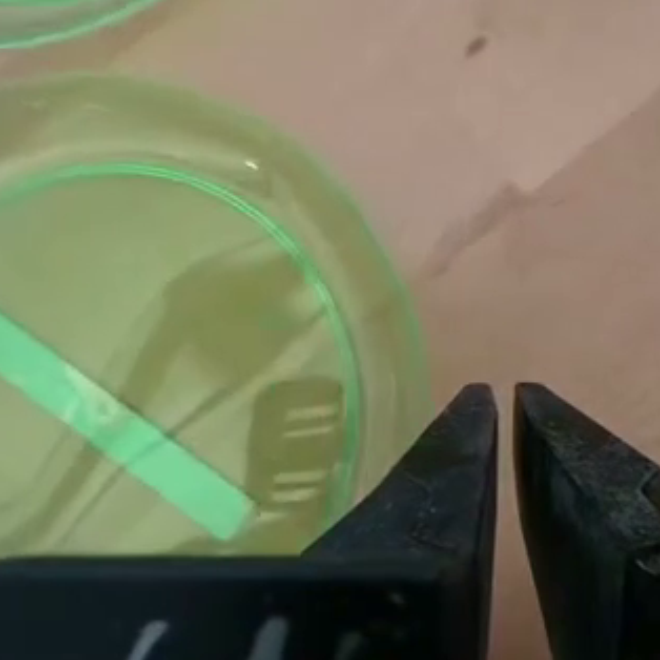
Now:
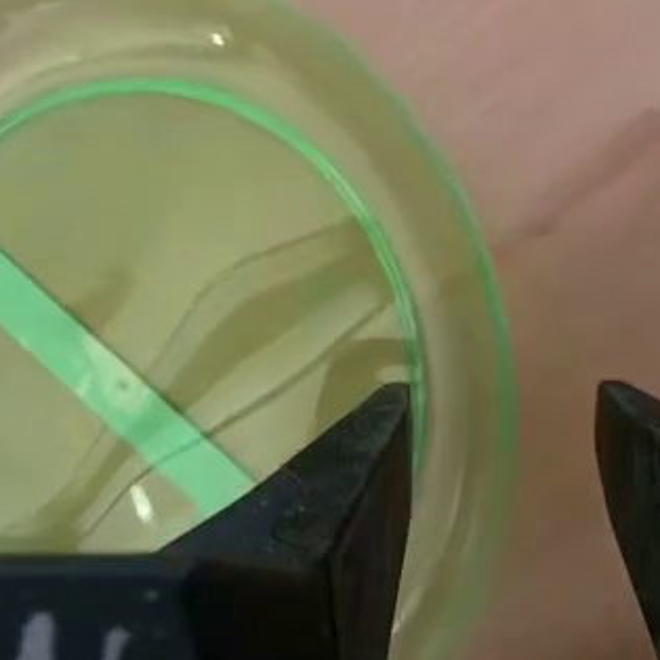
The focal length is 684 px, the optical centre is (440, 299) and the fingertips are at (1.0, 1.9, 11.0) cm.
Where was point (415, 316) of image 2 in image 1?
[347, 335]
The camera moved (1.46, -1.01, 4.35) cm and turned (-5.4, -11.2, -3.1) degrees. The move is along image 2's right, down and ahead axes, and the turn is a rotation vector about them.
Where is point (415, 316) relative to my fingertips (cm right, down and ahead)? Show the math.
Same point in image 1: (347, 335)
Lens distortion: small
Without the rotation = (347, 335) rotated by (5.4, 11.2, 3.1) degrees = (481, 269)
Shift in x = 481 - 415 = 66 px
Pixels from centre = 481 - 440 = 41 px
Depth = (focal length * move right - pixels from centre * move ahead) / shift = (684 * 1.46 - 41 * 4.35) / 66 = (998.64 - 178.35) / 66 = 820.29 / 66 = 12.4 cm
Right of the camera = (x - centre x) * depth / focal length = (415 - 440) * 12.4 / 684 = -0.5 cm
Down from the camera = (y - centre y) * depth / focal length = (316 - 299) * 12.4 / 684 = 0.3 cm
Offset = (right, down, depth) - fingertips = (-0.5, 0.3, 12.4) - (1.0, 1.9, 11.0) = (-1.5, -1.6, 1.4) cm
Between the fingers? no
